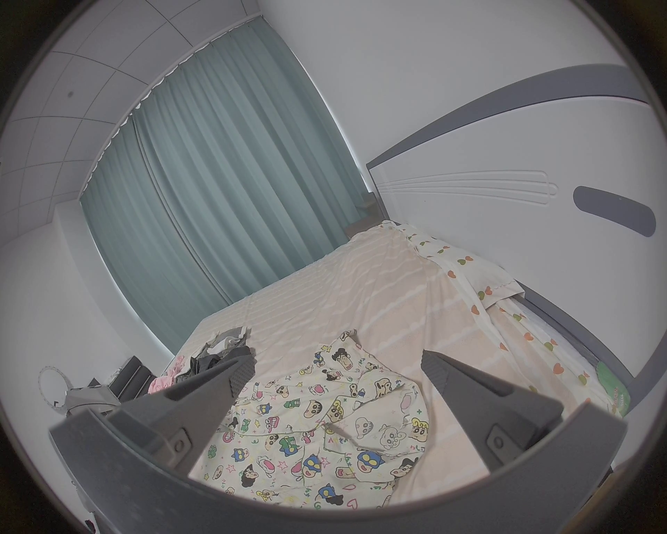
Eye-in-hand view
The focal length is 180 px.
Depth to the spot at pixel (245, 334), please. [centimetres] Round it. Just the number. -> 85
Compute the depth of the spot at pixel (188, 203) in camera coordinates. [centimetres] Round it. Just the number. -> 133
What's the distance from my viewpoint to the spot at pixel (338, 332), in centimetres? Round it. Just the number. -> 54
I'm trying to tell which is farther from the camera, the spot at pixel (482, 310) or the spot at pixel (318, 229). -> spot at pixel (318, 229)
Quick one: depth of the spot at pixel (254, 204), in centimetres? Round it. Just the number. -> 142
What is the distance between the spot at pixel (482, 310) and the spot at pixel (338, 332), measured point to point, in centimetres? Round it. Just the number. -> 39
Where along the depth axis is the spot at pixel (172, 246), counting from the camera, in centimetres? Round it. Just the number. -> 143
